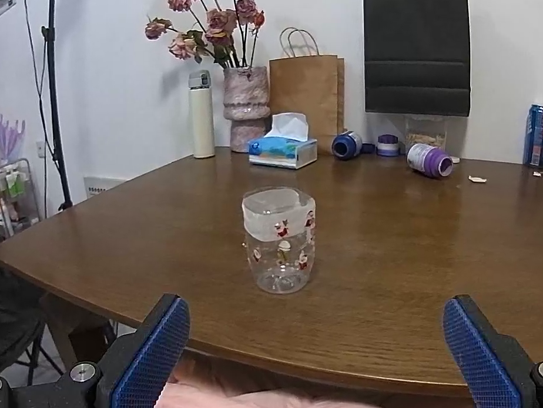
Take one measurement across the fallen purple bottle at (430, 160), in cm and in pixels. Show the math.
Actual size: about 10.4 cm
Edge pixels: (406, 154), (453, 167)
Size in pixels = sqrt((453 - 406)^2 + (167 - 154)^2) = 49 px
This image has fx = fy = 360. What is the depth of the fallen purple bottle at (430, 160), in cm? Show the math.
Depth = focal length * actual size / size in pixels = 360 * 10.4 / 49 = 76.4 cm
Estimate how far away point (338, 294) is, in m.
0.34
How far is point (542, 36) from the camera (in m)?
0.74
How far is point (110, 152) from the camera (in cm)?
128.4
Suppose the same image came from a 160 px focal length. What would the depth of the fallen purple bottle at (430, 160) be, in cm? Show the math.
Depth = focal length * actual size / size in pixels = 160 * 10.4 / 49 = 34.0 cm
